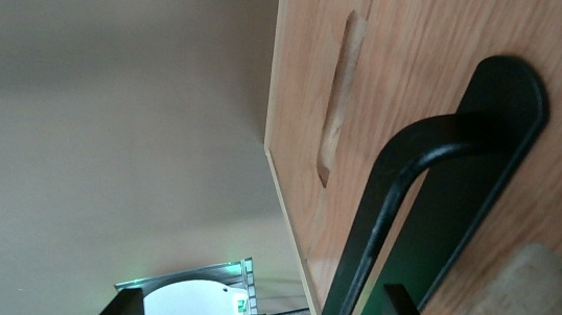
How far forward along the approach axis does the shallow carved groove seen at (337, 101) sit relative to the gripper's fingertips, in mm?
109mm
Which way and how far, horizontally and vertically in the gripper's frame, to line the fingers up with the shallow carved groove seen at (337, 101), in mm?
right 43mm; up 62mm
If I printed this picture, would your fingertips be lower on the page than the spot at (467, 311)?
no
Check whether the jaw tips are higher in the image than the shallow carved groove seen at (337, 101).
no
